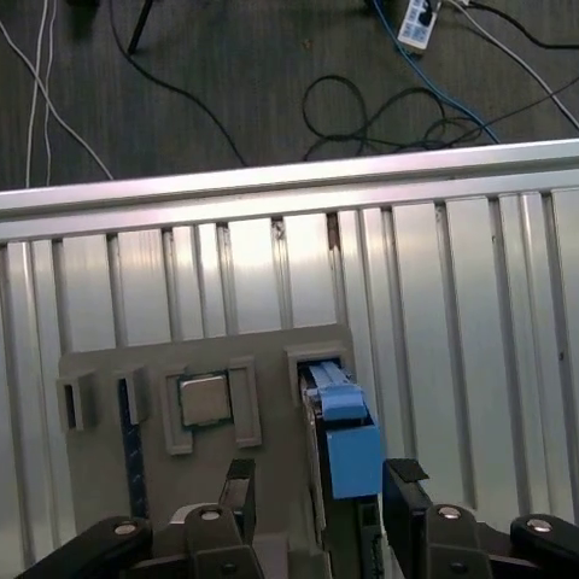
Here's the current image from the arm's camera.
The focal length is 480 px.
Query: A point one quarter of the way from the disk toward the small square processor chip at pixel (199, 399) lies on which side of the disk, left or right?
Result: Left.
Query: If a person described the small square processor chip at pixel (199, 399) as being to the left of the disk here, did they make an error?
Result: No.
